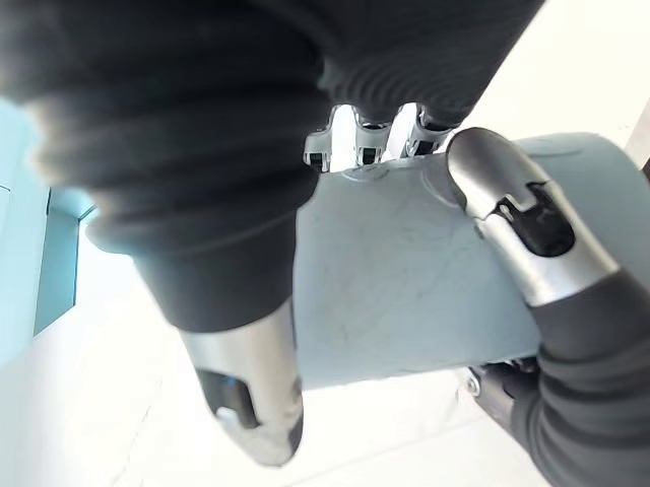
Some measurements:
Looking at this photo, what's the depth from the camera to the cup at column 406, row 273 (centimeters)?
Roughly 9.5 centimeters.

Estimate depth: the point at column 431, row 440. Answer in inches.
Roughly 19.7 inches.

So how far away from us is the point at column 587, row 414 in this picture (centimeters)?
Roughly 6.0 centimeters.

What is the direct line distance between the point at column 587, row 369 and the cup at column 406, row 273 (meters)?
Roughly 0.046 meters.

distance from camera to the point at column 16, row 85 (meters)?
Roughly 0.041 meters.

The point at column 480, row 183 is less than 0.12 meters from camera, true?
Yes.

